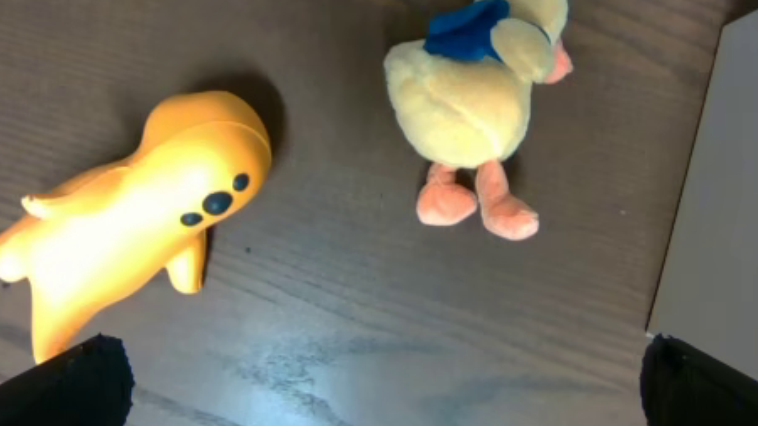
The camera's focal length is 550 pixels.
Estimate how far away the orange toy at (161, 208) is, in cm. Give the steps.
Real span ≈ 12.9 cm
Endpoints: (32, 298), (267, 136)
Span in the image = √((267 − 32)² + (298 − 136)²) = 285 px
Depth = focal length × real span ÷ span in the image = 550 × 12.9 ÷ 285 = 24.9 cm
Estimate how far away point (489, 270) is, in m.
0.310
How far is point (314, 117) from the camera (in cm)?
31.1
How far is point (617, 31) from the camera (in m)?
0.316
